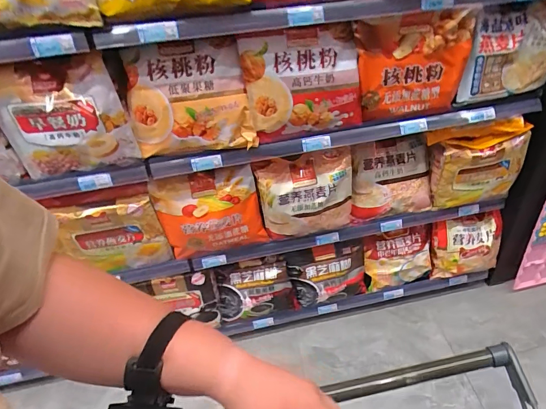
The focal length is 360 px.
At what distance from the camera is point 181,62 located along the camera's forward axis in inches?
36.87

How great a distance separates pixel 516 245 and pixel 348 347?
79.1cm

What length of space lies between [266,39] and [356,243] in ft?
2.566

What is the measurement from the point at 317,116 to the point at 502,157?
2.060 feet

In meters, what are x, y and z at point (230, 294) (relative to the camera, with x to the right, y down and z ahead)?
(-0.162, 0.354, 1.415)

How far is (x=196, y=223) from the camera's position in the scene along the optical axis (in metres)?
1.155

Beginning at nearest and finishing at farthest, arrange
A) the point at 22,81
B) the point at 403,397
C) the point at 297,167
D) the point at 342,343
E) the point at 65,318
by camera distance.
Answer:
1. the point at 65,318
2. the point at 22,81
3. the point at 297,167
4. the point at 403,397
5. the point at 342,343

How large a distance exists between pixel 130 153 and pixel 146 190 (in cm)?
14.0

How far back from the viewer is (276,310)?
1425 mm

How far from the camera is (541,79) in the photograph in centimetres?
92.8

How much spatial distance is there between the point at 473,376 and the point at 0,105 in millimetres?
1644

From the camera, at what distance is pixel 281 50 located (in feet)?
2.959

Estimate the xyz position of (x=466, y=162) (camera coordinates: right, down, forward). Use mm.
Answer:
(615, -134, 1074)

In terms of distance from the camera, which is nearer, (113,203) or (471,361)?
(471,361)

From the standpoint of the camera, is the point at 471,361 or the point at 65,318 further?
the point at 471,361

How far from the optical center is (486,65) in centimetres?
88.1

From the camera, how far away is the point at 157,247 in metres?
1.236

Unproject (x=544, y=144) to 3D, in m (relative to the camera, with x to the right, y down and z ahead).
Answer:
(0.885, -0.197, 1.076)

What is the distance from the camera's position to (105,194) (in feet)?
3.681

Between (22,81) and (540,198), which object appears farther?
(540,198)

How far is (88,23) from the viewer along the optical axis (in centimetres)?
81.2

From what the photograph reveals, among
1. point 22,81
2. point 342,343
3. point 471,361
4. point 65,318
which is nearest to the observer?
point 65,318

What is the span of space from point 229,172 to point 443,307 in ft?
3.625
